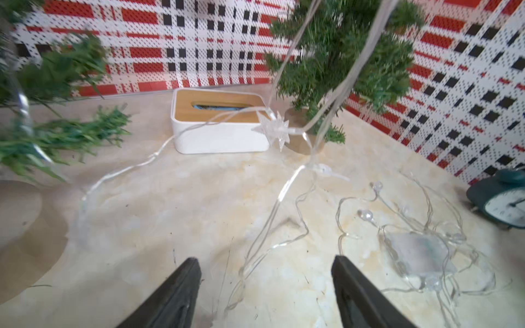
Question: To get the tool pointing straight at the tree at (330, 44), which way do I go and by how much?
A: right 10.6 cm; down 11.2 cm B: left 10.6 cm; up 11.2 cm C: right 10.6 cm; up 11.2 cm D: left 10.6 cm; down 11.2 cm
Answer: C

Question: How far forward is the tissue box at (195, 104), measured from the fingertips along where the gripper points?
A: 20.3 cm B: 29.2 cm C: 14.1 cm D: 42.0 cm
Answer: B

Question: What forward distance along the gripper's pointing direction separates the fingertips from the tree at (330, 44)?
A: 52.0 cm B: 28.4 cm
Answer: B

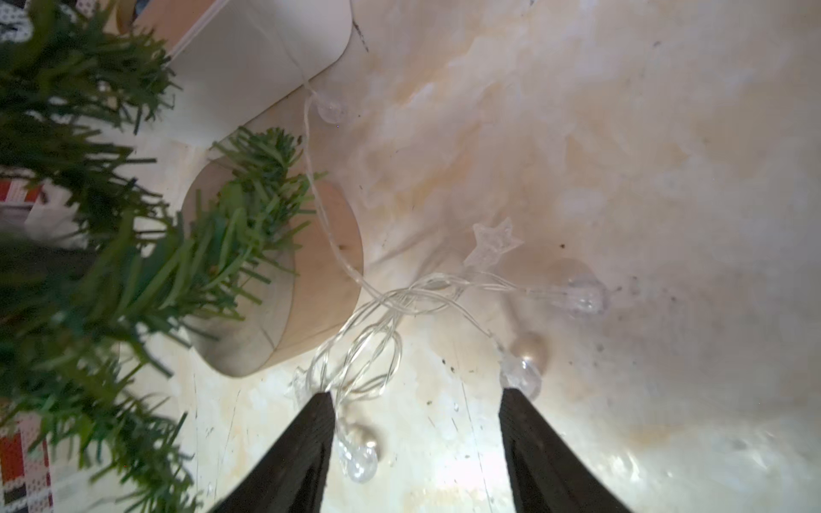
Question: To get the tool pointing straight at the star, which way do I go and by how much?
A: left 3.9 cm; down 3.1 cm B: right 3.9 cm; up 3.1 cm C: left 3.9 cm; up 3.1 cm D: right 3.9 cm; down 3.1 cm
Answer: B

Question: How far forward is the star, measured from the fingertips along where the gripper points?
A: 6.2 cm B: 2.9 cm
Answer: A

